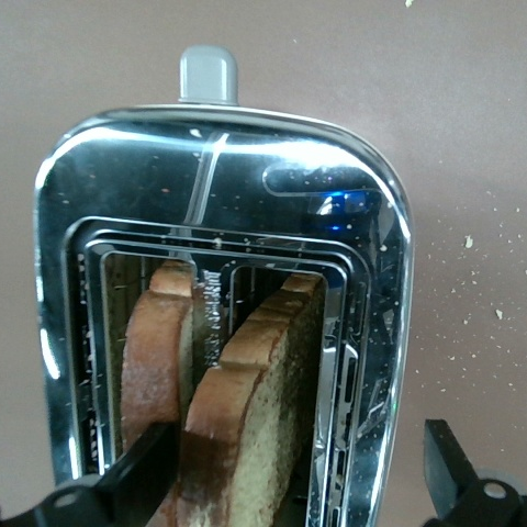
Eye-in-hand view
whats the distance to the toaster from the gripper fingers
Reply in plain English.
From the end effector fingertips to the toaster it is 90 millimeters.
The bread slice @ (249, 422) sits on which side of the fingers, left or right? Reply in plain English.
To line up with the bread slice @ (249, 422), the gripper must shift left.
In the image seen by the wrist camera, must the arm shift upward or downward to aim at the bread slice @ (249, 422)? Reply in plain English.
In the wrist camera frame, the gripper points at the bread slice @ (249, 422) by going up.
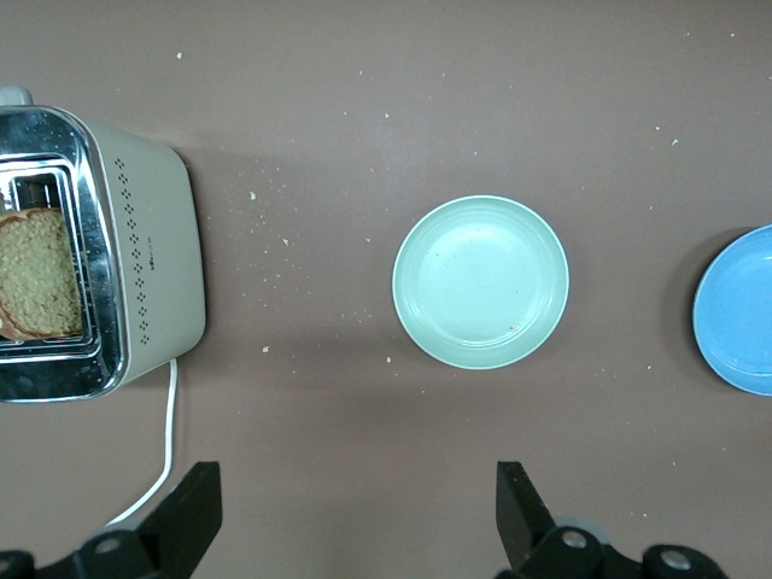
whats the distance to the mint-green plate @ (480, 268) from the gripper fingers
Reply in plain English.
From the end effector fingertips to the mint-green plate it is 405 millimeters.
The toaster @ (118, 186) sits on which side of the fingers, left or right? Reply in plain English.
To line up with the toaster, the gripper must shift left.
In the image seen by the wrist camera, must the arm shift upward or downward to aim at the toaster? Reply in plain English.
In the wrist camera frame, the gripper points at the toaster by going up.
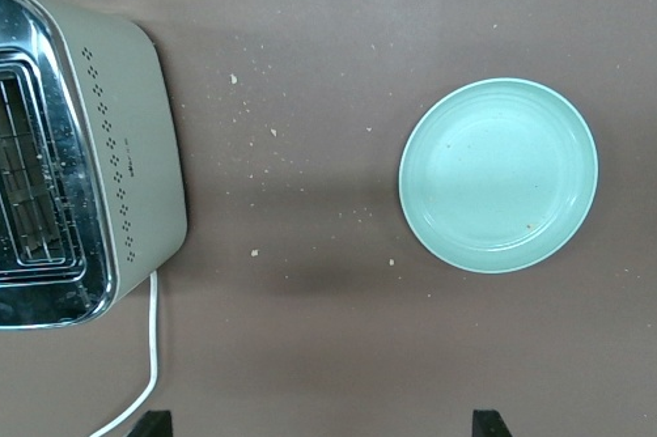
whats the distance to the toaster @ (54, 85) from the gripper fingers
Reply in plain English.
From the end effector fingertips to the toaster it is 306 millimeters.
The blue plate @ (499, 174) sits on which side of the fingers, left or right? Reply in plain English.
To line up with the blue plate @ (499, 174), the gripper must shift right.
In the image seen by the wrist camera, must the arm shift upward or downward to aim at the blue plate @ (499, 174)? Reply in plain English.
In the wrist camera frame, the gripper points at the blue plate @ (499, 174) by going up.
